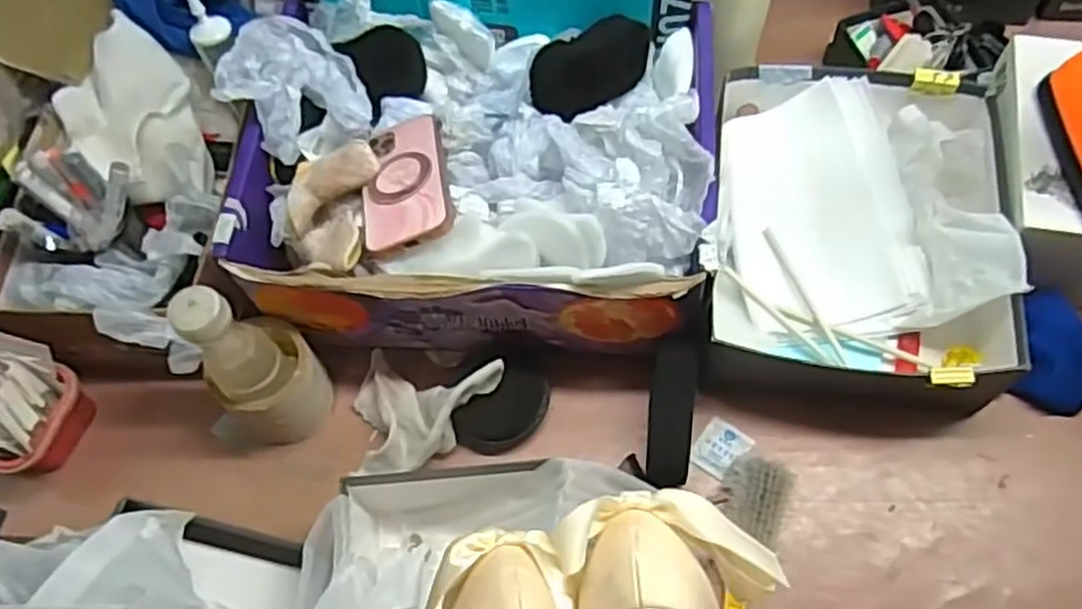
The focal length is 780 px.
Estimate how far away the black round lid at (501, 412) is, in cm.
69.3
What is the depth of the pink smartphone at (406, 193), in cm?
65.2
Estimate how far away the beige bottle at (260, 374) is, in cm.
64.9
